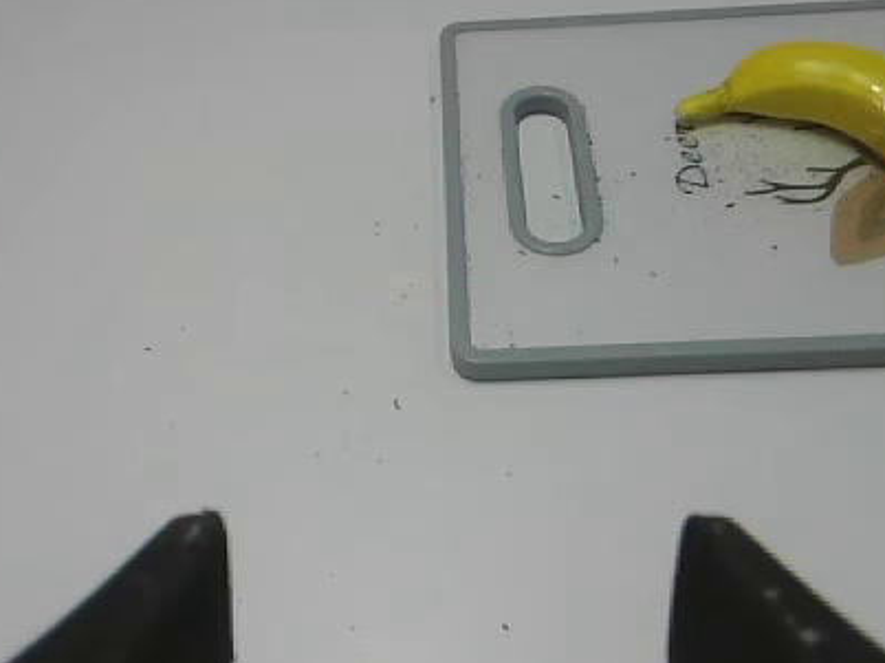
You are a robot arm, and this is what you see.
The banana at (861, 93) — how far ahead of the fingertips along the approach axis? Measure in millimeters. 367 mm.
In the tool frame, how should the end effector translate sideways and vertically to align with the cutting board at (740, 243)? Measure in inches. Right 4.9 in, then down 2.3 in.
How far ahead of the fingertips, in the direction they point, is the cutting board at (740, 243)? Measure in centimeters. 33.0 cm.
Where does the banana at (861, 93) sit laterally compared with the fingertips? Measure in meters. Right 0.179 m.
